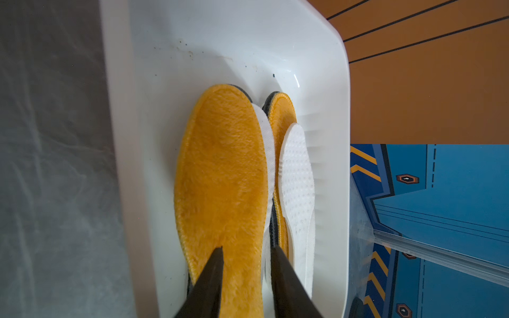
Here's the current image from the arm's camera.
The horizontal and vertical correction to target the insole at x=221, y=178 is 2.0 cm to the left and 1.7 cm up.
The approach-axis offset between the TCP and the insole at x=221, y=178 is 4.5 cm.
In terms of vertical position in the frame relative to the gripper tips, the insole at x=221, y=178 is further up.
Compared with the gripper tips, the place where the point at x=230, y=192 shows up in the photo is higher.
